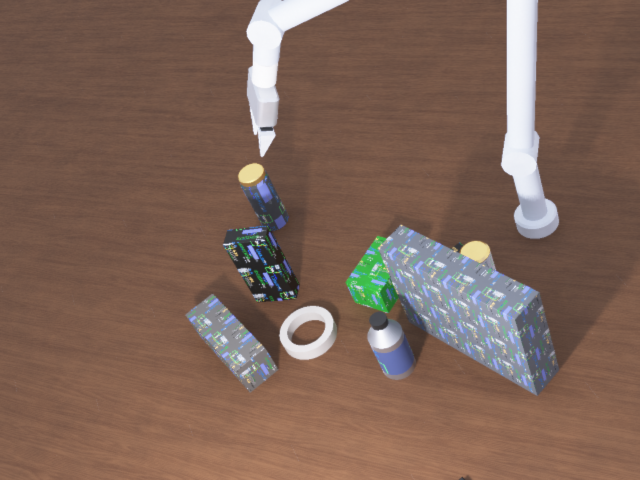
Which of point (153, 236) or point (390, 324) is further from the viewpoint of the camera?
point (153, 236)

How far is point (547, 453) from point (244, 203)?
0.91 metres

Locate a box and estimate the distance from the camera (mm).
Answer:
[472,308], 1476 mm

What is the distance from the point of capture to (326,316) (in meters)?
1.77

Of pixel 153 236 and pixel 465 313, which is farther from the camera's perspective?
pixel 153 236

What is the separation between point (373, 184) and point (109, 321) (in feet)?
2.05

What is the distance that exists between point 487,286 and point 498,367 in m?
0.19

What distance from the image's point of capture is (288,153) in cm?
216.2

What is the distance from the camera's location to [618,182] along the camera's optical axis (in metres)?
1.78

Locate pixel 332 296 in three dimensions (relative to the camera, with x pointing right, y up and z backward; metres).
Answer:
(0.024, -0.109, -1.827)

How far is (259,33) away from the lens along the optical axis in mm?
1575

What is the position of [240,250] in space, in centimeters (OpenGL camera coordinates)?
(-14.8, -2.0, -176.4)

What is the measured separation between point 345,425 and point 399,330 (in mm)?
190

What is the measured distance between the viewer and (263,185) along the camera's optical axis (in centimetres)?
191.3

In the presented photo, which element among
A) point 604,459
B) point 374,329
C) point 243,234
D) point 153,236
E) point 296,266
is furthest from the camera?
point 153,236

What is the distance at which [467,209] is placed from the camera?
1.86m

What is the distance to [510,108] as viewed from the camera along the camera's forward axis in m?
1.56

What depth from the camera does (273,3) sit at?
1.58m
